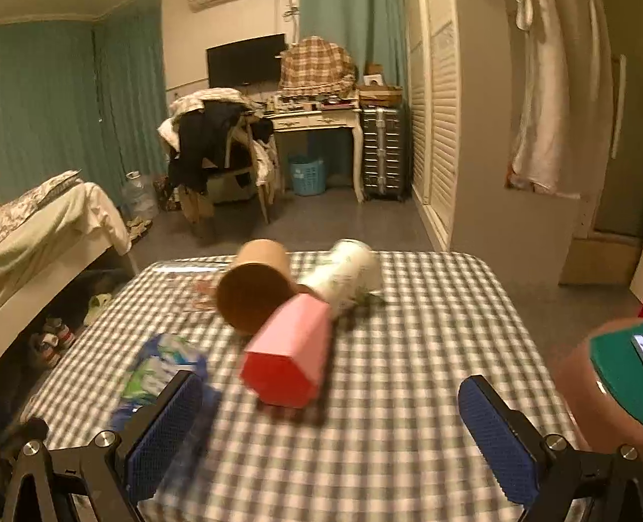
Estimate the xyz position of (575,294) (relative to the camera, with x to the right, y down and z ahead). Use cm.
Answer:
(120.9, 13.3, 109.4)

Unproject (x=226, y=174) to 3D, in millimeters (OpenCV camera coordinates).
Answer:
(-569, -527, 1747)

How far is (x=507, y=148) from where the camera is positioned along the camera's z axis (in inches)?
36.40

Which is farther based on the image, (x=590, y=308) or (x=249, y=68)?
(x=249, y=68)

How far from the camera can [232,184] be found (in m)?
2.282

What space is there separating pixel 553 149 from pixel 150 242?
2380 mm

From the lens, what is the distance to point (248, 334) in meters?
0.319

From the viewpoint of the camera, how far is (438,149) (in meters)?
1.521

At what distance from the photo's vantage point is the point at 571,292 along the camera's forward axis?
1116 millimetres

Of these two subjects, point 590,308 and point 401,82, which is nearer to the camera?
point 590,308

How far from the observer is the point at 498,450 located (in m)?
0.066

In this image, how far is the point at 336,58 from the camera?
205.7 cm

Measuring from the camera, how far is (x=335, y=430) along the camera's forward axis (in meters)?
0.214

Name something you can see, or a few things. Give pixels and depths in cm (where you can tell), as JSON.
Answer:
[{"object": "bed", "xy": [8, 245]}, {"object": "checked tabletop", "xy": [382, 450], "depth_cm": 19.4}, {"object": "pink cup", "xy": [290, 358], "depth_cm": 21.1}, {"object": "desk", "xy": [317, 121], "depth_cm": 202.9}, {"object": "brown paper cup", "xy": [255, 290], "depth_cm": 34.5}]

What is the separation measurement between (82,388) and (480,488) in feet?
1.320

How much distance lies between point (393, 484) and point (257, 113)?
196.8 cm

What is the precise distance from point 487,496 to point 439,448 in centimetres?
5.6
